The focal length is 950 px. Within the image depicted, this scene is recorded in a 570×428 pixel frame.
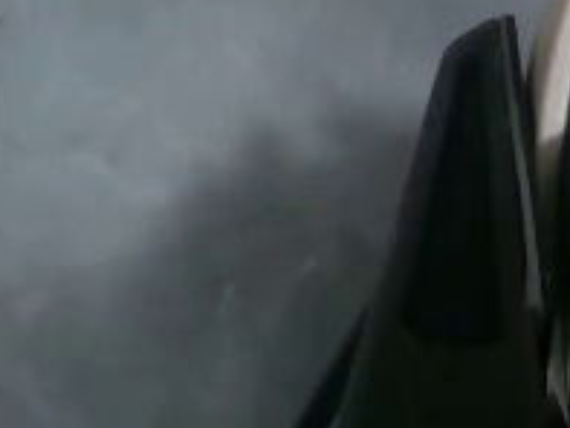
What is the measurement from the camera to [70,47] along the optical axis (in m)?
0.789

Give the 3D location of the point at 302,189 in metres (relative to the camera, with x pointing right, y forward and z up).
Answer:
(0.018, 0.810, 0.022)

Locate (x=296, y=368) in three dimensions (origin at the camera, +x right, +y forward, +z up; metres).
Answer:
(0.014, 0.806, -0.125)

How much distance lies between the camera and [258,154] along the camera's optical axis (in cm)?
80.6

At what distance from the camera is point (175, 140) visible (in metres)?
0.799

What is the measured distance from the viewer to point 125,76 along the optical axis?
795mm

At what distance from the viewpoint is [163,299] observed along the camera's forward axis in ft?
2.614

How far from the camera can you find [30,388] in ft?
2.582

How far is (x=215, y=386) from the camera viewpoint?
0.800 metres

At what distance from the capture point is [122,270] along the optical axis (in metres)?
0.794

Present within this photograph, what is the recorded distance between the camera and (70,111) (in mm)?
790

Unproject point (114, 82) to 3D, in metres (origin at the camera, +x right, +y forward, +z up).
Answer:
(-0.134, 0.793, 0.108)
